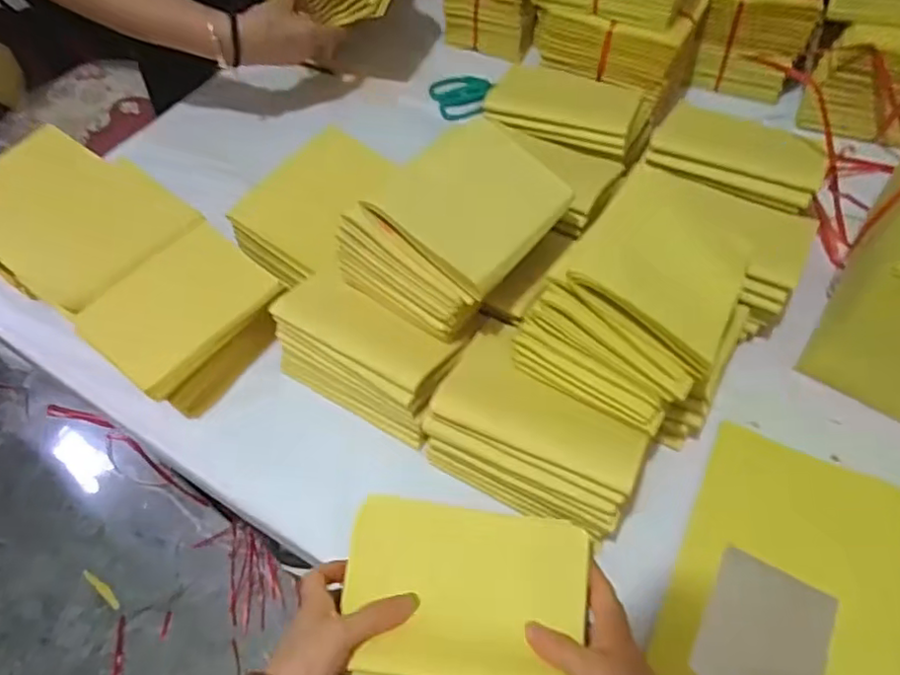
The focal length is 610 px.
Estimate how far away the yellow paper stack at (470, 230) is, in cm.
51.1
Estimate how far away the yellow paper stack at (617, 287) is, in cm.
47.5
